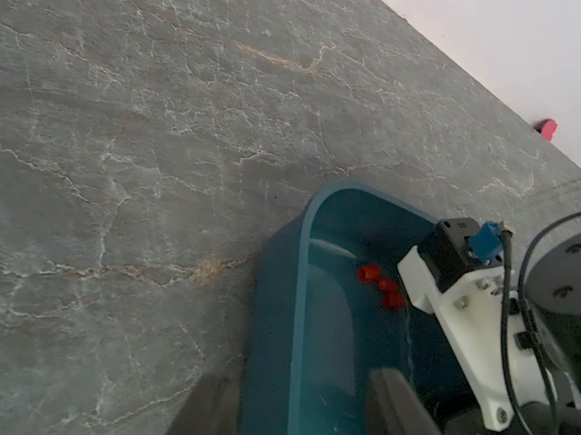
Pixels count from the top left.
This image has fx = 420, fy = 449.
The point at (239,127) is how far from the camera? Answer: From where the picture was taken, the point at (239,127) is about 12.0 inches away.
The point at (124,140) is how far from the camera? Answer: From where the picture was taken, the point at (124,140) is about 9.8 inches away.
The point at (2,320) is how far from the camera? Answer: From where the picture was taken, the point at (2,320) is about 7.7 inches away.
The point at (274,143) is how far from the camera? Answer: From where the picture was taken, the point at (274,143) is about 12.6 inches away.
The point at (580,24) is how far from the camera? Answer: From where the picture was taken, the point at (580,24) is about 21.0 inches away.
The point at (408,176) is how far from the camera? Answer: From where the picture was taken, the point at (408,176) is about 16.5 inches away.
